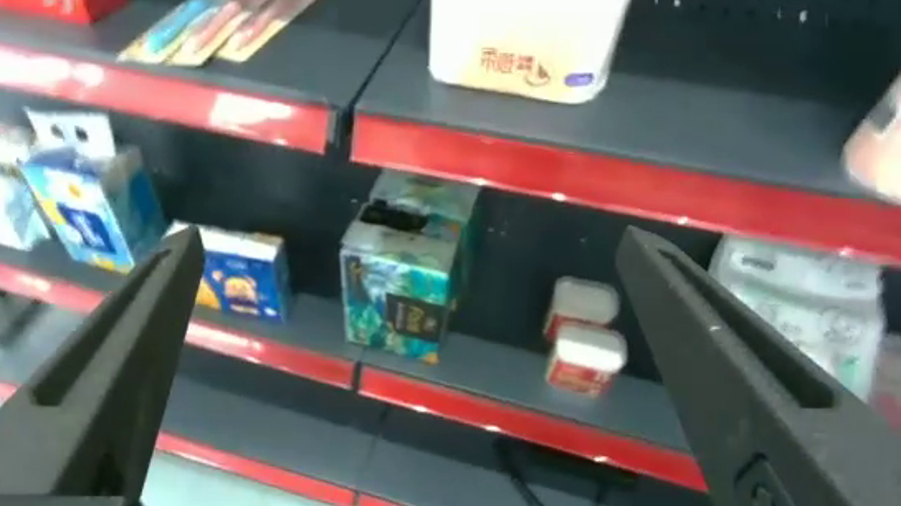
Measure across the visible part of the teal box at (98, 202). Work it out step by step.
True size ~ 15.6 cm
Endpoints: (53, 225), (148, 178)
Apparent size = sqrt((148 - 53)**2 + (225 - 178)**2) = 106 px
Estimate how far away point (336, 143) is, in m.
0.477
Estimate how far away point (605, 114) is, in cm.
46.2
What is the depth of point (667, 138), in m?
0.440
